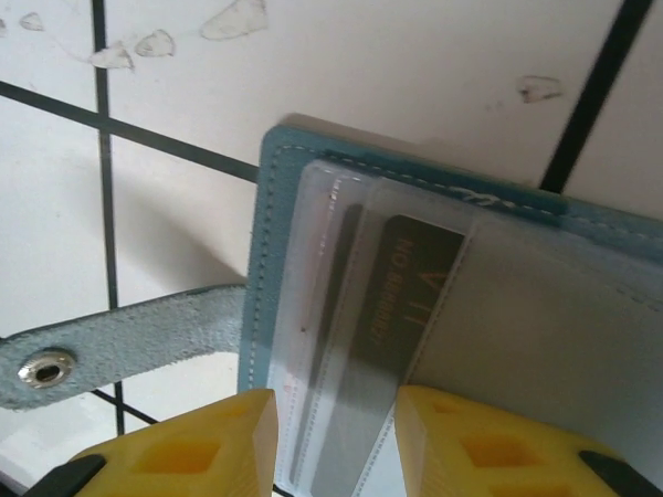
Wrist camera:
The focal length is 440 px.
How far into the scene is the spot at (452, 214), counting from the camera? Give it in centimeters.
7.4 cm or so.

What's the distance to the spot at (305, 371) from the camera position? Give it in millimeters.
Close to 101 mm.

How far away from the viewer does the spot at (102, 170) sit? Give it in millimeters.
That's 113 mm.

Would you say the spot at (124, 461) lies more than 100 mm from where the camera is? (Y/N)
N

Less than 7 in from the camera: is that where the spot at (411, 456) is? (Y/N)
Y

